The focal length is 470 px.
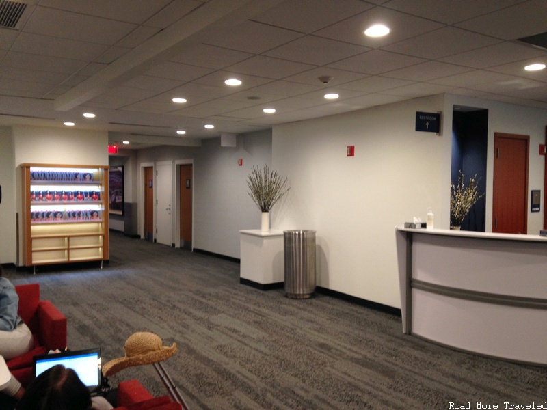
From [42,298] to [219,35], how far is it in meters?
4.69

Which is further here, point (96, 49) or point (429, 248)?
point (429, 248)

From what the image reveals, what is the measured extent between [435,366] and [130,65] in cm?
351

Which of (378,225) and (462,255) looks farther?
(378,225)

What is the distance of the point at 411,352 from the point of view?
14.0ft

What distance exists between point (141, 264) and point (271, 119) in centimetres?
396

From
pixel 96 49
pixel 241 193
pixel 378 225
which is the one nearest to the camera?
pixel 96 49

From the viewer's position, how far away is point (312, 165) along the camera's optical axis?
6.80m

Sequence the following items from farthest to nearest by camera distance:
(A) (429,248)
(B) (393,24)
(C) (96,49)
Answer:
(A) (429,248) > (C) (96,49) > (B) (393,24)

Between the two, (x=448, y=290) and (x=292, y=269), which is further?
(x=292, y=269)

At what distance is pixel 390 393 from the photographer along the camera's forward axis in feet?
11.2

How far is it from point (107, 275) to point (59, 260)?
113 centimetres

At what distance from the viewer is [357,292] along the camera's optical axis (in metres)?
6.04

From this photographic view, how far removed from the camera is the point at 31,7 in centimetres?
280

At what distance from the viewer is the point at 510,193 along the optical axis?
5883mm

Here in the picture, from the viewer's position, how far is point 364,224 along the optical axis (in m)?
5.92

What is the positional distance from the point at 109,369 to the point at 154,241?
10.8 m

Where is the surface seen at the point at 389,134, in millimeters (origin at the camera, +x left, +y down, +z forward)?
(-1379, -842, 5598)

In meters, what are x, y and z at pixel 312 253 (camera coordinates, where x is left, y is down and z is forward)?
(-0.54, 0.66, 6.41)

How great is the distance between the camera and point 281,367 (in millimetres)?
3928

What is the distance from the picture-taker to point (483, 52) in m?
3.52

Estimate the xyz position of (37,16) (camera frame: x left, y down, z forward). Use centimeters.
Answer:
(148, -118, 296)

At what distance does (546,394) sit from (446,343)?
1.03 m
